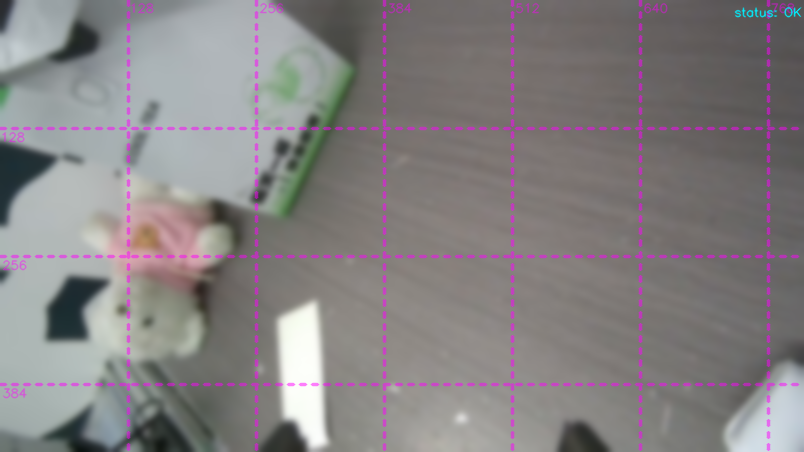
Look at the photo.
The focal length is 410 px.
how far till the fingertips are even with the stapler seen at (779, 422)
Estimated 0.080m.
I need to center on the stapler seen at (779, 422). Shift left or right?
Right!
